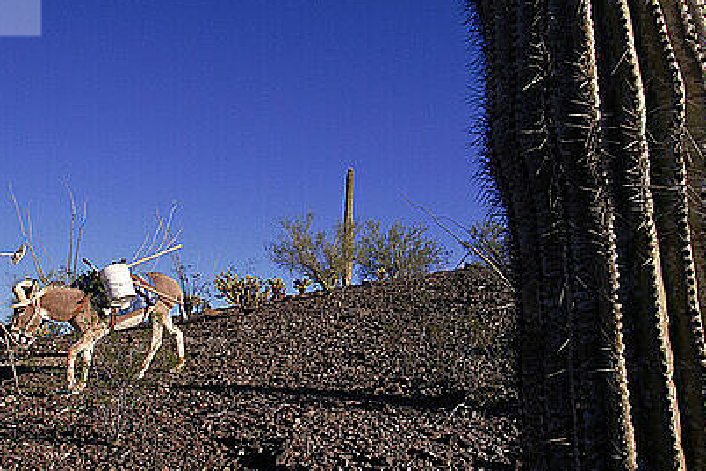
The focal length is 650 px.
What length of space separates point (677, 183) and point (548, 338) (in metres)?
0.56

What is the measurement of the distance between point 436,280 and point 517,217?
10.4m

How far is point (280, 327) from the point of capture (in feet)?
32.9

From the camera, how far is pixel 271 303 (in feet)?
43.2

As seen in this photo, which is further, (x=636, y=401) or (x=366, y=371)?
(x=366, y=371)

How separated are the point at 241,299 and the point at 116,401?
7.11 m

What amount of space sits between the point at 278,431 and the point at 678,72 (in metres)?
4.16

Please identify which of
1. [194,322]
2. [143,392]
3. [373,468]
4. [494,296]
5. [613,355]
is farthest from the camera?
[194,322]

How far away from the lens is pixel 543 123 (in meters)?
2.02

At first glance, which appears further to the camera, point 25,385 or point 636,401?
point 25,385

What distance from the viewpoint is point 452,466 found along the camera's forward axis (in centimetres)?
450

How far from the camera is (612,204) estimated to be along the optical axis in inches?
75.2

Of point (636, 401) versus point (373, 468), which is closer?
point (636, 401)

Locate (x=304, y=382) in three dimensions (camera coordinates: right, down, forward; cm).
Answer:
(-52, 156, 686)

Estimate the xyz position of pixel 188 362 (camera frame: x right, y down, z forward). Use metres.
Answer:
(-2.14, 1.66, 8.30)

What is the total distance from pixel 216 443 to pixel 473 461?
2.02 m

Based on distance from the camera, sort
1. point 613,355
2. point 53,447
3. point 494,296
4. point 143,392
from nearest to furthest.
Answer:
point 613,355 < point 53,447 < point 143,392 < point 494,296

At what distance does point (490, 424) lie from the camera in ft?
17.3

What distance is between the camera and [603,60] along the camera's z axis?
202 centimetres

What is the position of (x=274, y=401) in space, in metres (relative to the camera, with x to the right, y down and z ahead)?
(-0.75, 1.59, 6.14)

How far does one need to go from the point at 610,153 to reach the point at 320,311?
9.28 m

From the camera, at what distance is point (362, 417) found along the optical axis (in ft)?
17.9

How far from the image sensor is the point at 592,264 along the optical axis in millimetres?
1877
